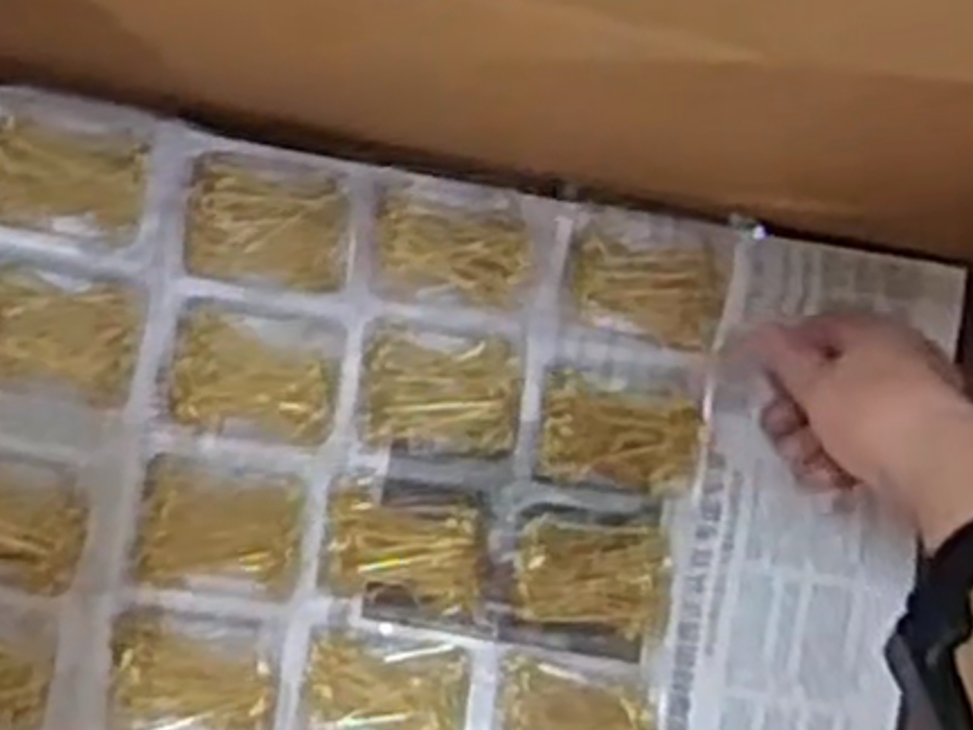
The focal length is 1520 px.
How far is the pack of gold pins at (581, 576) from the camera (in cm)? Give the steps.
Opposite edges: (513, 576), (668, 576)
Physical size ≈ 7.2 cm
Apparent size = 668 - 513 = 155 px
Distance from the camera = focal length * physical size / apparent size = 1520 * 7.2 / 155 = 70.6 cm
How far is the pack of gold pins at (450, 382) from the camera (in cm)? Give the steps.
Opposite edges: (361, 390), (522, 390)
Physical size ≈ 7.2 cm
Apparent size = 522 - 361 = 161 px
Distance from the camera = focal length * physical size / apparent size = 1520 * 7.2 / 161 = 68.0 cm
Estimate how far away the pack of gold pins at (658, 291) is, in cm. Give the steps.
Opposite edges: (566, 282), (729, 282)
Physical size ≈ 7.6 cm
Apparent size = 729 - 566 = 163 px
Distance from the camera = focal length * physical size / apparent size = 1520 * 7.6 / 163 = 70.9 cm
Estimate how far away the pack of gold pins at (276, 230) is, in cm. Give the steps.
Opposite edges: (184, 222), (348, 222)
Physical size ≈ 7.4 cm
Apparent size = 348 - 184 = 164 px
Distance from the camera = focal length * physical size / apparent size = 1520 * 7.4 / 164 = 68.6 cm
